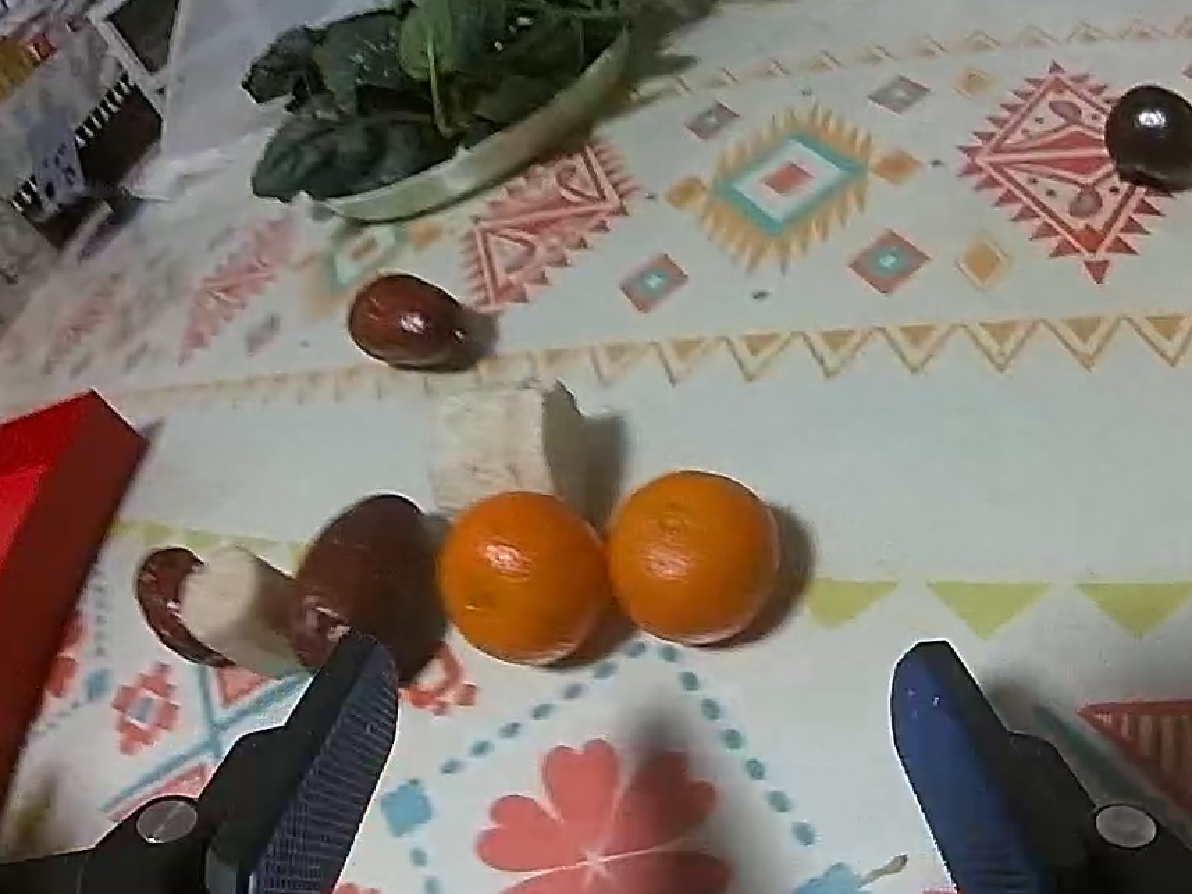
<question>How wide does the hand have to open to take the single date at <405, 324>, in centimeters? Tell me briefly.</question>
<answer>Edge to edge, the single date at <405, 324> spans 2.9 cm.</answer>
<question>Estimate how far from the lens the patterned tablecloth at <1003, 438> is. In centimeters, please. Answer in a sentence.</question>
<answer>From the viewpoint of this photo, the patterned tablecloth at <1003, 438> is 17.7 cm away.</answer>
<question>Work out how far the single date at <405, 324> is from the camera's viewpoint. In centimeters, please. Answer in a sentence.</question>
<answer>Along the camera's viewing axis, the single date at <405, 324> is 25.4 cm out.</answer>
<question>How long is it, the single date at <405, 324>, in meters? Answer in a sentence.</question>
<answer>In the real world, the longest dimension of the single date at <405, 324> is about 0.046 m.</answer>
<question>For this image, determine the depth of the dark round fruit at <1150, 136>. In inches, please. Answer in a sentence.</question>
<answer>The dark round fruit at <1150, 136> is at a depth of 7.5 in.</answer>
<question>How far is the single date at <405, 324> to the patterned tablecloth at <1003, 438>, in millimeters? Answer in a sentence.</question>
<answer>A string stretched from the single date at <405, 324> to the patterned tablecloth at <1003, 438> would measure 174 mm.</answer>
